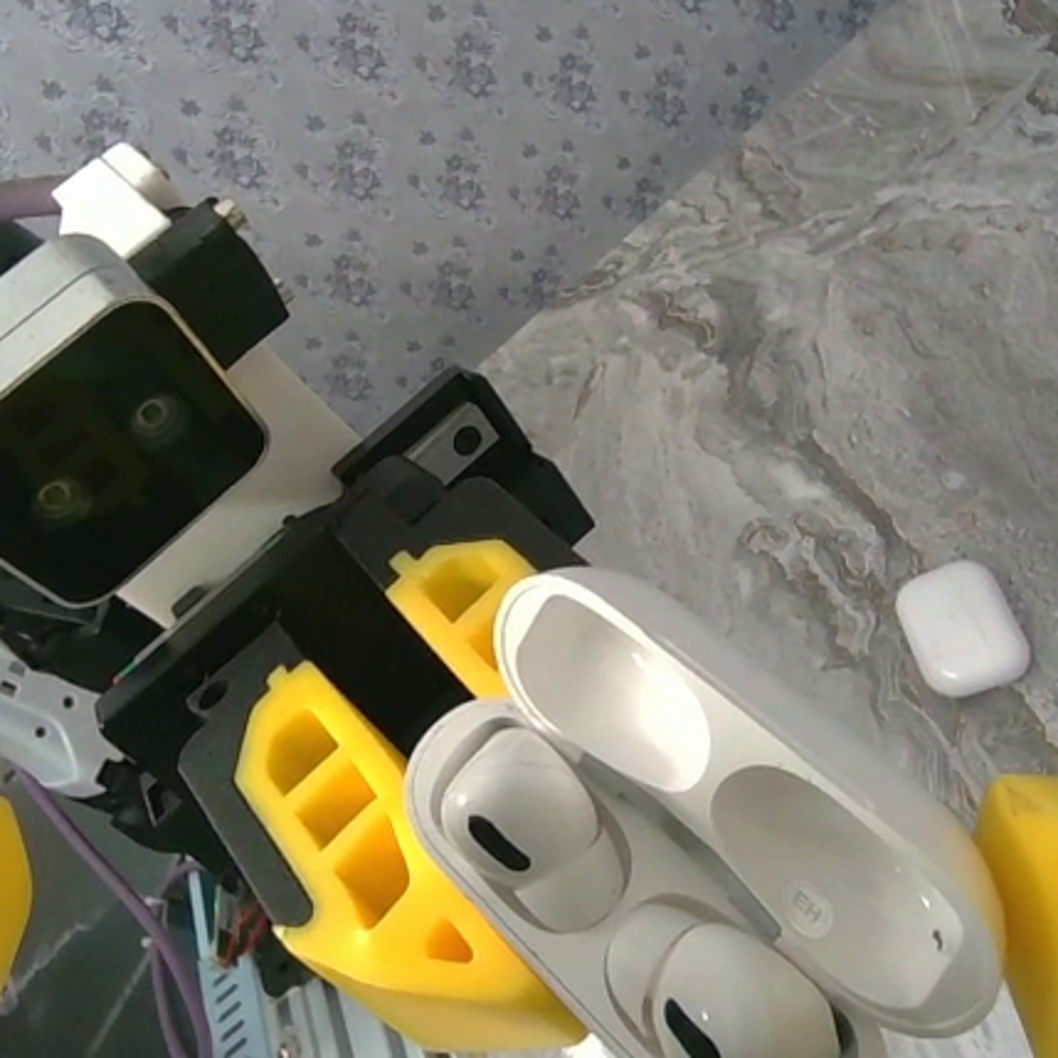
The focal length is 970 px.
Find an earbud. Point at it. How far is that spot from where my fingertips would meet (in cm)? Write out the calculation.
Where the fingertips would meet: at (498, 830), depth ≈ 9.4 cm
Earbud: at (519, 812), depth ≈ 10.0 cm
Ahead = object depth - fingertip depth = 10.0 - 9.4 = 0.6 cm
Right of the fingertips ≈ 0.2 cm
Down from the fingertips ≈ 0.1 cm
Total distance = √(ahead² + right² + down²) = √(0.6² + 0.2² + 0.1²) = 0.6 cm
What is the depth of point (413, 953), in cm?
11.9
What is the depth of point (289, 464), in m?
0.181
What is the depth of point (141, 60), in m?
0.622
